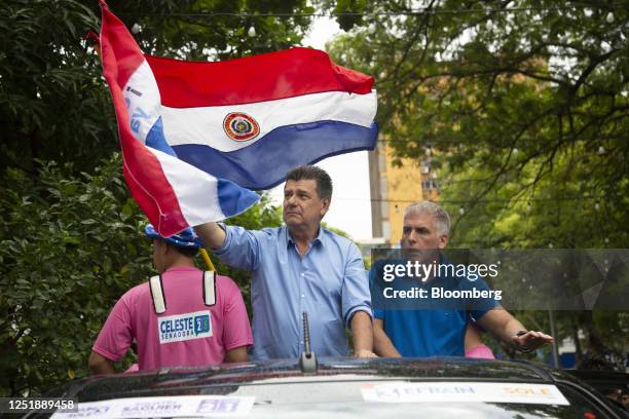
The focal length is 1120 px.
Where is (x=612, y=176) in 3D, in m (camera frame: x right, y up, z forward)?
(4.72, 0.53, 17.72)

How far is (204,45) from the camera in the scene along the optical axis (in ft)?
36.4

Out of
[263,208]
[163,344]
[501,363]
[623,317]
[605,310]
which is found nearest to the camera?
[501,363]

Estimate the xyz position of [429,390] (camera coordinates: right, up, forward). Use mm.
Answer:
(294, -465, 2863)

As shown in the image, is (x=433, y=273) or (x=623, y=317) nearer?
(x=433, y=273)

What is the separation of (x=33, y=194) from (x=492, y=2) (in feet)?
33.3

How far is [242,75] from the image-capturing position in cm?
672

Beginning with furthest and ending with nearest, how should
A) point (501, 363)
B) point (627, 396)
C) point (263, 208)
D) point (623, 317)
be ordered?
point (263, 208) → point (623, 317) → point (627, 396) → point (501, 363)

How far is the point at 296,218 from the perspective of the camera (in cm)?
512

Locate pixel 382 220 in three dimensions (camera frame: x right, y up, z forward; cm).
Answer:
(379, -60, 6194)

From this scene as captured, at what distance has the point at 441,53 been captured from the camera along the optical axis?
16953 mm

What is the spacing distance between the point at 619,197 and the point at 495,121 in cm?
242

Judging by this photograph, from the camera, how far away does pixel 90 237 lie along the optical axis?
254 inches

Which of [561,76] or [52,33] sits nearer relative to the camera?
[52,33]

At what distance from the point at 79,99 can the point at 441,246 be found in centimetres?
404

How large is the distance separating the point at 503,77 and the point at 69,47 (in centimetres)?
1064

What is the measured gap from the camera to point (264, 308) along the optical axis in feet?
16.5

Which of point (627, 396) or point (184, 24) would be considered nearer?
point (627, 396)

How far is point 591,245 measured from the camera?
69.6 feet

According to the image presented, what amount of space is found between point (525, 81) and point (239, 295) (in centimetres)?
1404

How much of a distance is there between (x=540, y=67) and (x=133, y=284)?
12010mm

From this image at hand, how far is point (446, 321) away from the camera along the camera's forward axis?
5.22m

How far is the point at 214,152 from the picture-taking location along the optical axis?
247 inches
